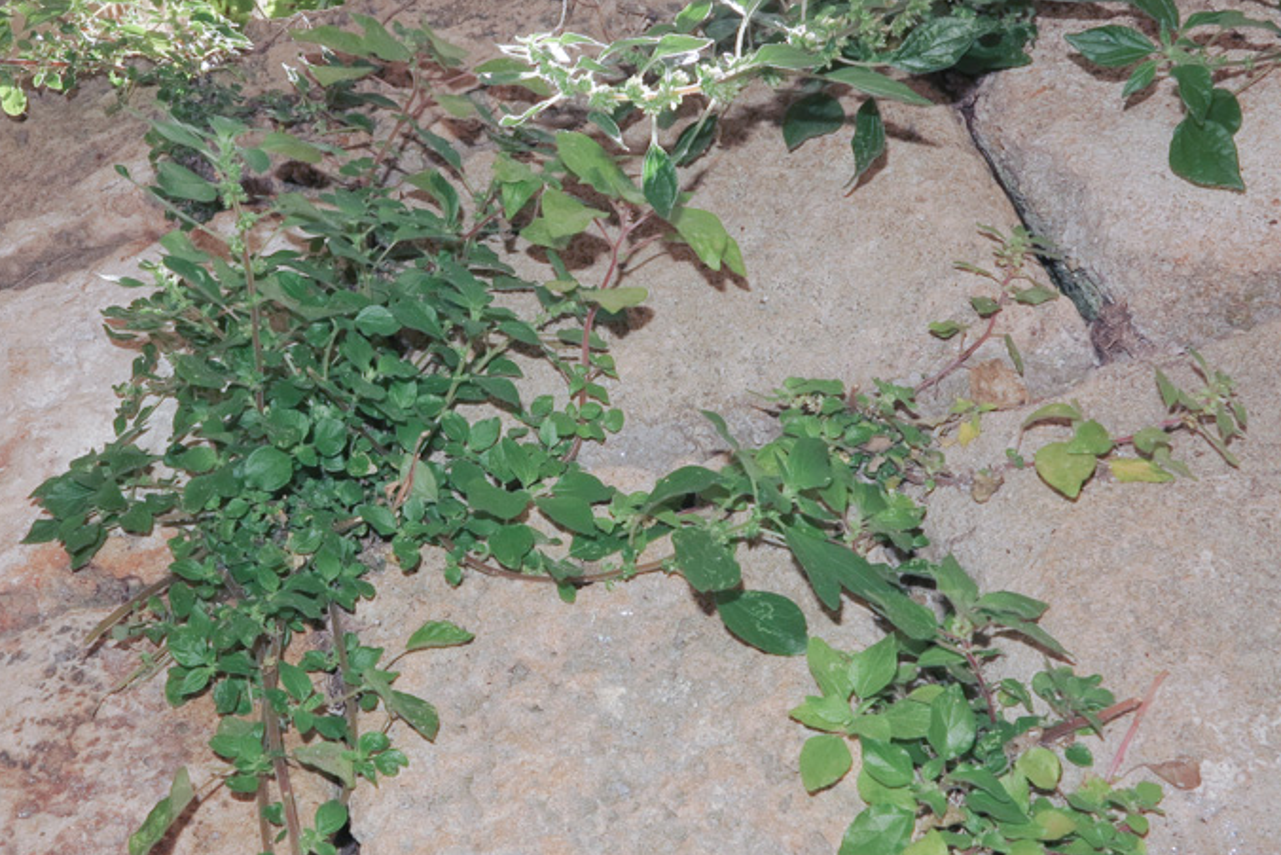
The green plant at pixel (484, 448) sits 91.0 cm from the camera.
